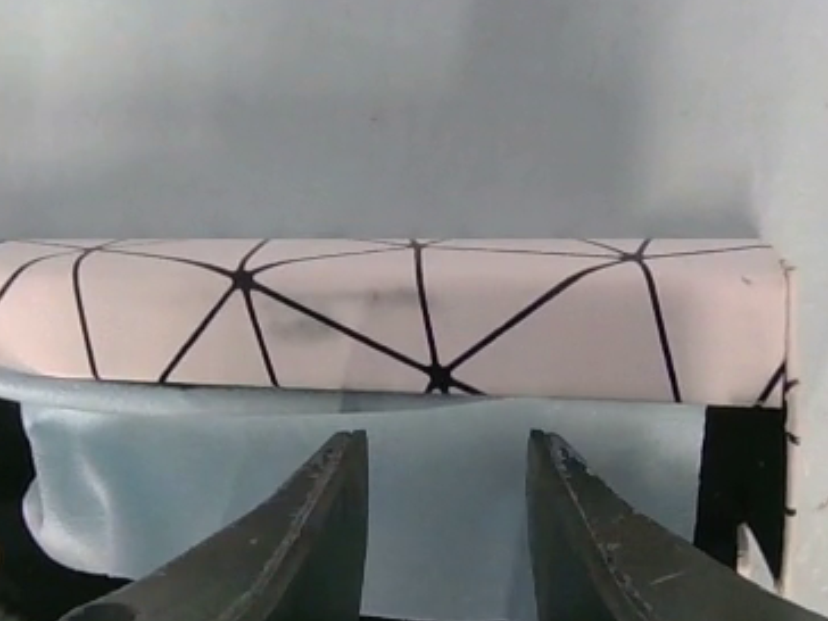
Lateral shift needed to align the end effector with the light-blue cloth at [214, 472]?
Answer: left: 1.7 in
